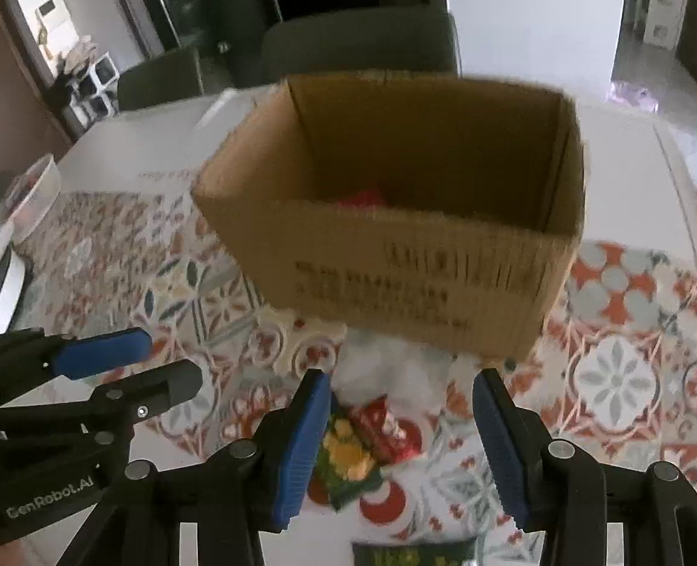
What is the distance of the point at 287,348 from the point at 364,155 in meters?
0.186

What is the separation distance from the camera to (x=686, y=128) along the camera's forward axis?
1.295 meters

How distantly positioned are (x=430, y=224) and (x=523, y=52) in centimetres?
126.1

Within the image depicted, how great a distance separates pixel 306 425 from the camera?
0.098m

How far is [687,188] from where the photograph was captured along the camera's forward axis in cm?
29.7

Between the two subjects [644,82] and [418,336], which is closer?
[418,336]

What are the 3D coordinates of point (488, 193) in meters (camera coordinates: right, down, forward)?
(0.122, -0.080, 0.307)

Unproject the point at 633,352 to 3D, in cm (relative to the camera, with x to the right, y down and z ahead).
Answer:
(22.8, 5.9, 23.4)

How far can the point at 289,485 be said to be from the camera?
0.076m

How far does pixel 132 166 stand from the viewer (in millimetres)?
609

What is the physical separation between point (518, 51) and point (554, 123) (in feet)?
3.673

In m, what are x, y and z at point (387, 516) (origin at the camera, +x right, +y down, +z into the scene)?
(0.022, 0.164, 0.225)

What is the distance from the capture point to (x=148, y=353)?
0.593 feet

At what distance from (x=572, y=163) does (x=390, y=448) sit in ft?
0.712

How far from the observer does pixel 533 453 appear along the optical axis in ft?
0.242

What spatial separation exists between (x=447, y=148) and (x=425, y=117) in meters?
0.034

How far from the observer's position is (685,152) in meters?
1.201

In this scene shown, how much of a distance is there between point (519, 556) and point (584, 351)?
0.167 meters

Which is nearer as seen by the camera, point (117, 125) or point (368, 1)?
point (117, 125)

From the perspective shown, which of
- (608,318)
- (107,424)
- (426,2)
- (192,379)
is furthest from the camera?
(426,2)

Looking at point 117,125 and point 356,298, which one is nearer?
point 356,298

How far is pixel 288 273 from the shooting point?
263 mm

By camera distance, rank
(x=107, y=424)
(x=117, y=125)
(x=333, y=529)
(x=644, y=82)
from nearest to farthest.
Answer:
(x=107, y=424)
(x=333, y=529)
(x=117, y=125)
(x=644, y=82)
